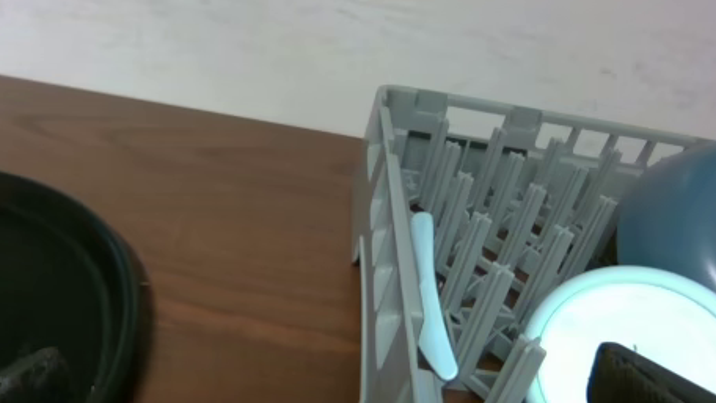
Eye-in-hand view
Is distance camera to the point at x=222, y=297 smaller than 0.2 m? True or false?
false
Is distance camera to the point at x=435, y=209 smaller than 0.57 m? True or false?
true
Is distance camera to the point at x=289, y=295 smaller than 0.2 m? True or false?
false
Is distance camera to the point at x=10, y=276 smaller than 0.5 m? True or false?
true
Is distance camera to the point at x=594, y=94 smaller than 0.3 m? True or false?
false
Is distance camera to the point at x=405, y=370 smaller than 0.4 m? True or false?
true
